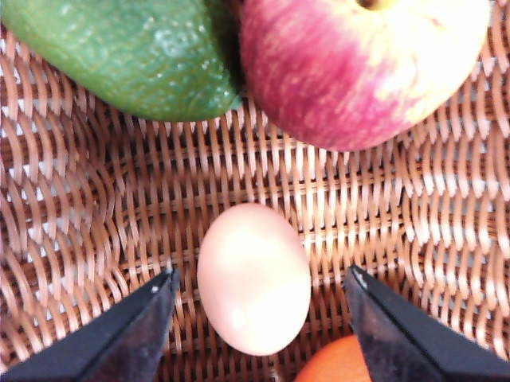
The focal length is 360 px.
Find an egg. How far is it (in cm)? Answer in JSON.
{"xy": [253, 277], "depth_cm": 12.7}
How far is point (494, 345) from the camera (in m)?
0.140
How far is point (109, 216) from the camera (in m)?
0.155
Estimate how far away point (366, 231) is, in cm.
16.9
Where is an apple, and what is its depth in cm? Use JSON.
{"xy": [358, 67], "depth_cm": 8.8}
